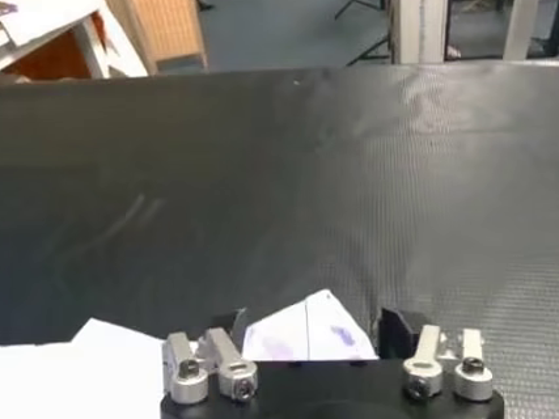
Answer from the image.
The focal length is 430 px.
1. Tell me which of the point at column 182, row 50 and the point at column 456, row 254 is more distant from the lens. Format: JSON
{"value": "point at column 182, row 50"}
2. For the log: distance between the point at column 182, row 50 and the point at column 355, row 290? Give it in inches. Format: JSON
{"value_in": 104.1}
3. The point at column 355, row 290 and the point at column 388, row 206: how much farther off is the second one? Give it in inches. Format: JSON
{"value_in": 2.0}
4. Please estimate how far the point at column 388, row 206 lies from the point at column 485, row 224. Give it in inches. Format: JSON
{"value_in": 2.5}
